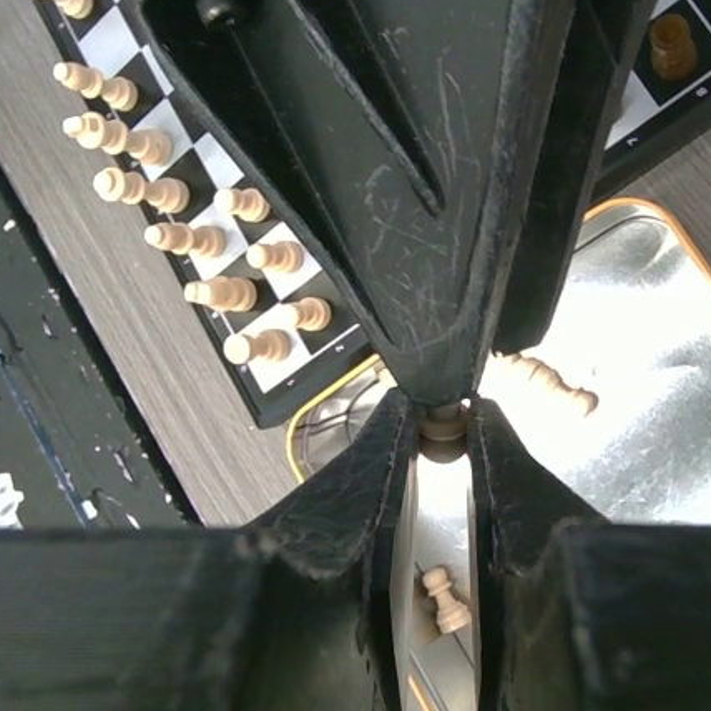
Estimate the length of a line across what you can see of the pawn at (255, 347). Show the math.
Physical size ≈ 3.2 cm
Endpoints: (223, 350), (289, 344)
Apparent size = √((289 - 223)² + (350 - 344)²) = 66 px
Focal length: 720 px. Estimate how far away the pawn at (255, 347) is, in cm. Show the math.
Distance from the camera = focal length · physical size / apparent size = 720 · 3.2 / 66 = 34.9 cm
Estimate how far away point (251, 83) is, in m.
0.119
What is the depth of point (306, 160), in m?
0.122
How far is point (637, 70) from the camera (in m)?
0.289
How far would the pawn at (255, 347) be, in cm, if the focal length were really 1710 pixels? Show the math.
Distance from the camera = focal length · physical size / apparent size = 1710 · 3.2 / 66 = 82.9 cm
